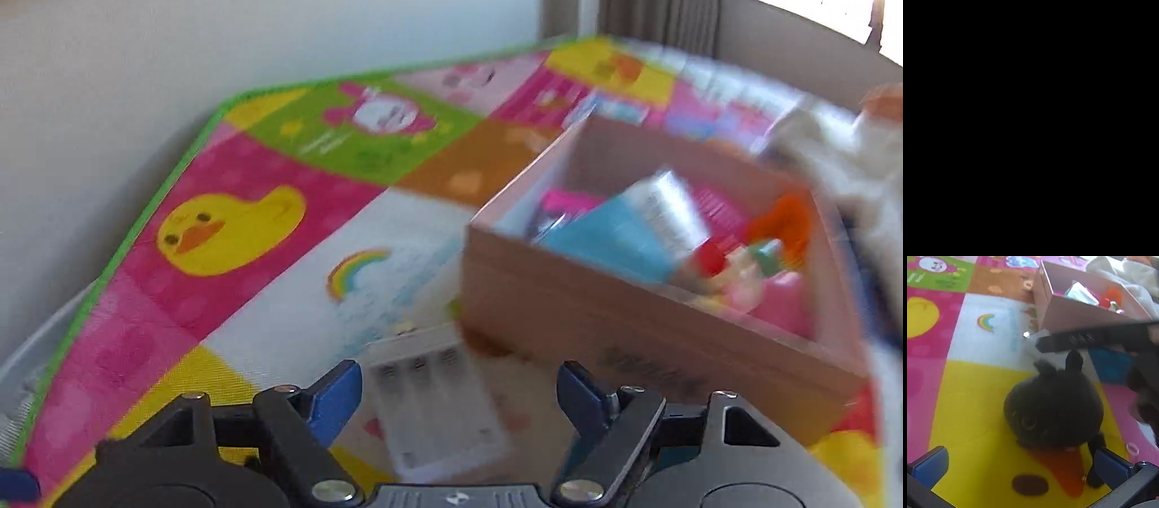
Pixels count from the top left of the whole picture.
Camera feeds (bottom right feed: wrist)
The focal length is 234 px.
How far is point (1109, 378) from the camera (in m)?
0.312
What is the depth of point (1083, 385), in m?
0.180
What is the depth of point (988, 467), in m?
0.180
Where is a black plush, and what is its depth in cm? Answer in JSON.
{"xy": [1053, 413], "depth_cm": 17.1}
